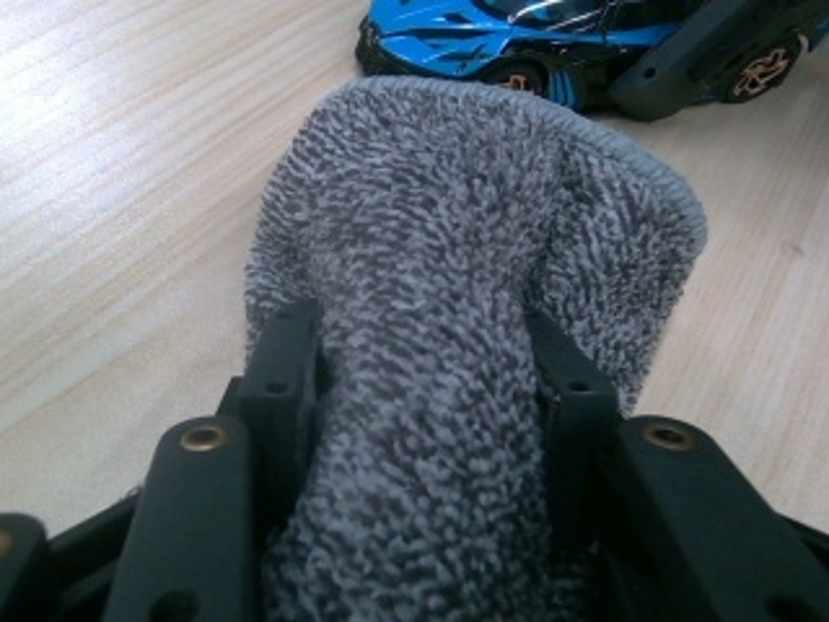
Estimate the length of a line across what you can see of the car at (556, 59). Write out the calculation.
Physical size ≈ 13.9 cm
Endpoints: (358, 59), (796, 59)
Size in pixels = 796 − 358 = 438 px
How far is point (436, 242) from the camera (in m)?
0.084
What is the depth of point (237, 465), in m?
0.064
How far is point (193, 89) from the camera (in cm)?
17.0
